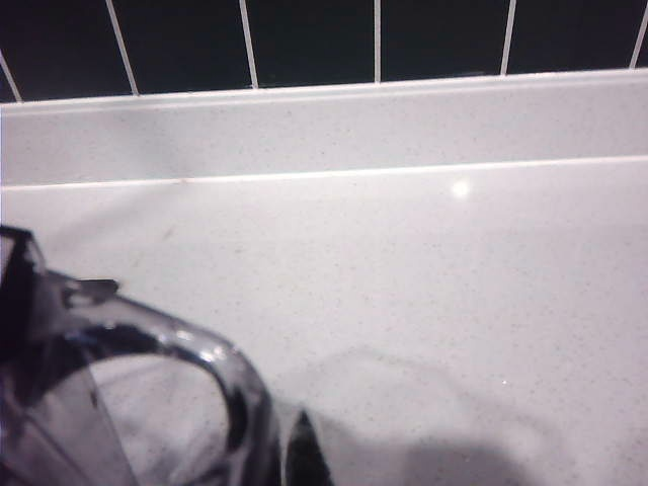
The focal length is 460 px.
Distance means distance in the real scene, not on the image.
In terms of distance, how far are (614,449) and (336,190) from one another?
0.199 meters

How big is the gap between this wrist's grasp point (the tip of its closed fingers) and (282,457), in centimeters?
5.8

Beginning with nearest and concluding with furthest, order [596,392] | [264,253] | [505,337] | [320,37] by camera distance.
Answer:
[596,392]
[505,337]
[264,253]
[320,37]

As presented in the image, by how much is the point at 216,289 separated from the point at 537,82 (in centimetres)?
22.5

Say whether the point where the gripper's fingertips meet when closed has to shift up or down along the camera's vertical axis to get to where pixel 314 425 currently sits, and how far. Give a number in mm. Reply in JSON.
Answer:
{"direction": "down", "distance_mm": 25}

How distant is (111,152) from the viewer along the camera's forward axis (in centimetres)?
30.6

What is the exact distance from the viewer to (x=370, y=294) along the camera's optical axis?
0.210 meters

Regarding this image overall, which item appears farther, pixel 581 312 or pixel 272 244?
pixel 272 244

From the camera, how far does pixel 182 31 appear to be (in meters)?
0.277

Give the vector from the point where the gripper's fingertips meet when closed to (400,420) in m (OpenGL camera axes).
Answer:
(0.033, -0.023, -0.059)

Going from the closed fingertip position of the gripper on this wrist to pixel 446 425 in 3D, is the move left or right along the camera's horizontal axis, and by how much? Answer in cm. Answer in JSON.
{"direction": "right", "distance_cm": 4.7}

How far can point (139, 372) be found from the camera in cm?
17.9

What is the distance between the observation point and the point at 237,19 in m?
0.273

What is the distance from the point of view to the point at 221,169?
0.311 m

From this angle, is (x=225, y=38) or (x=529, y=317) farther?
(x=225, y=38)

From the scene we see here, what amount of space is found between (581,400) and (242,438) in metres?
0.116

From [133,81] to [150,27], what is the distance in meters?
0.036

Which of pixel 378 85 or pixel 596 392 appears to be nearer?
pixel 596 392

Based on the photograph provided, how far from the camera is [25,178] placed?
0.318m

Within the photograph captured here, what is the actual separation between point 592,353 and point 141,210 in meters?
0.252

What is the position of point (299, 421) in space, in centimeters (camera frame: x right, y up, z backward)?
(-1.0, -6.1, -15.6)

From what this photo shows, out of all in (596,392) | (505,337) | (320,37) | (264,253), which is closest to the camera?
(596,392)

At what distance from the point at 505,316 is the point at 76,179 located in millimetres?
287

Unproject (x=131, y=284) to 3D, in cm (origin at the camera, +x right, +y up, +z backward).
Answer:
(-9.7, -2.1, -22.6)

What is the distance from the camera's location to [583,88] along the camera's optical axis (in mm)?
280

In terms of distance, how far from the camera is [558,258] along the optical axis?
0.736ft

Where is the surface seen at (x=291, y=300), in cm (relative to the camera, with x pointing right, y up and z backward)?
(-1.8, -2.7, -20.9)
